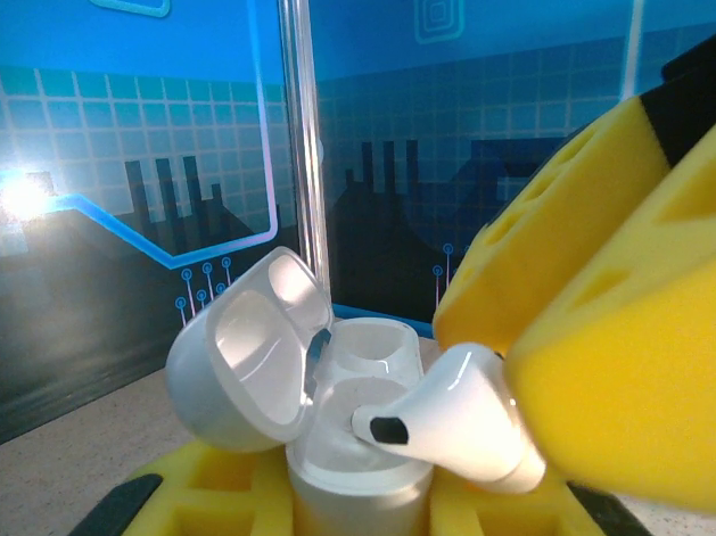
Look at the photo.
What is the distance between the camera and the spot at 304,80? 76.5 cm.
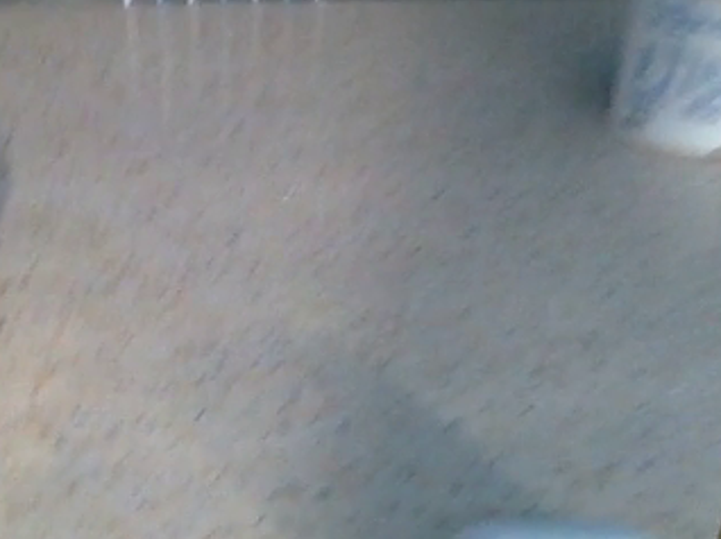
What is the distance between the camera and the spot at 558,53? 48.3 cm.
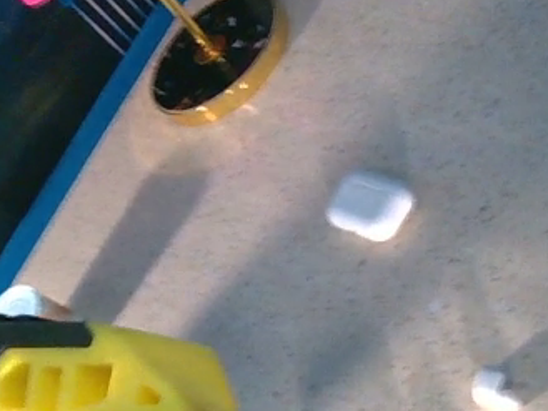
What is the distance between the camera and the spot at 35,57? 74.5 cm.
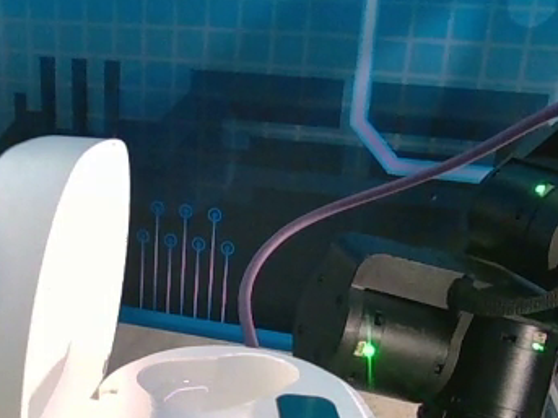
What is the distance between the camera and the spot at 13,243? 5.1 cm.
